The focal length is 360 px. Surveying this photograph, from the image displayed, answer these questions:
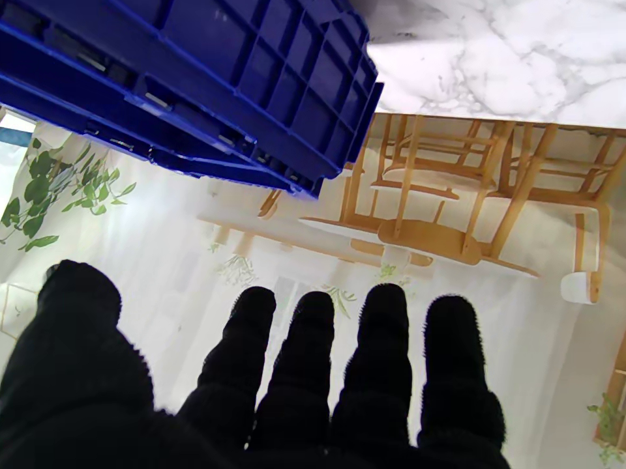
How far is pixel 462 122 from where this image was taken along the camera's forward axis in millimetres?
676

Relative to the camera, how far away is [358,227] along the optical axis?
0.698m

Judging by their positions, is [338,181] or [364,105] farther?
[338,181]

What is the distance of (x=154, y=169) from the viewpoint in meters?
0.766

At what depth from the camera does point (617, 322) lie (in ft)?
1.895

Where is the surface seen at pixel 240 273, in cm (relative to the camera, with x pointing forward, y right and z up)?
(70.8, -14.8, -7.9)

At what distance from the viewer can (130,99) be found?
0.145 m

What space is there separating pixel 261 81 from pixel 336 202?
544 mm

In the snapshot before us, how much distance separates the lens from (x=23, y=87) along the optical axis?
0.807ft

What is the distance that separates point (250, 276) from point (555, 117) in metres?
0.526

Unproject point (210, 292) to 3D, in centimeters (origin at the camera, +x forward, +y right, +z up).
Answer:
(70.4, -20.9, -11.8)

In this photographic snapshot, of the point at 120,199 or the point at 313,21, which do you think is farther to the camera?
the point at 120,199

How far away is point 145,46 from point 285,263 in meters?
0.578

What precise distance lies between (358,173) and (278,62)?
542 millimetres

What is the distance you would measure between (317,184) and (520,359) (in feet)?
1.666

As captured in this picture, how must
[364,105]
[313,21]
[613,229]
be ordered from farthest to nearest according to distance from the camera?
[613,229]
[364,105]
[313,21]

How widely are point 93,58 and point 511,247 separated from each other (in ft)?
2.158

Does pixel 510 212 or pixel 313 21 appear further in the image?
pixel 510 212

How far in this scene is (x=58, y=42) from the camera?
4.55 inches

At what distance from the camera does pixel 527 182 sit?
24.61 inches

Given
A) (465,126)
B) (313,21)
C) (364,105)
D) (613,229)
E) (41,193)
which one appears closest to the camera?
(313,21)

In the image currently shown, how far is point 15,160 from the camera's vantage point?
1.925 metres

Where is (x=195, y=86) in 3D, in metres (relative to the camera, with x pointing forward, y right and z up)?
(0.159, -0.053, 0.067)
